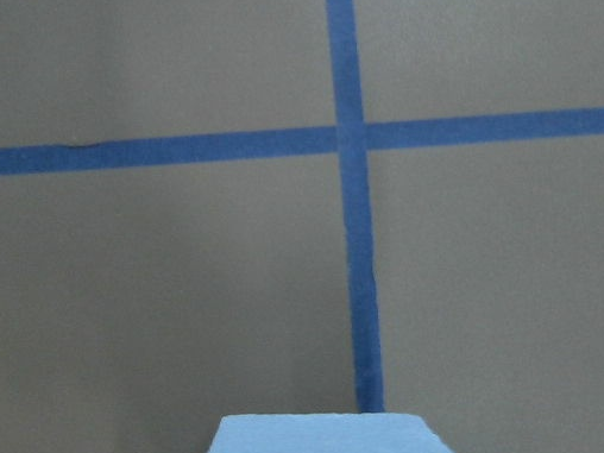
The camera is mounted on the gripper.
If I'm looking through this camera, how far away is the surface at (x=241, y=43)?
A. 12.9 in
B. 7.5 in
B
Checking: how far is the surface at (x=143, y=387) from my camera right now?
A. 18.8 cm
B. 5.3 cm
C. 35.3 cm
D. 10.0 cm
A
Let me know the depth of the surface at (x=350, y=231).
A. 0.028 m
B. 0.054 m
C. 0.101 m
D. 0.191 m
D
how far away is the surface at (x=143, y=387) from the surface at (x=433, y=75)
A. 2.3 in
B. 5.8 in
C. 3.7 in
B
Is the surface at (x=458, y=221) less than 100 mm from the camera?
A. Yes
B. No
B
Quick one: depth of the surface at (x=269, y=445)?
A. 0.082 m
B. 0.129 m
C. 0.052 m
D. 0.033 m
B
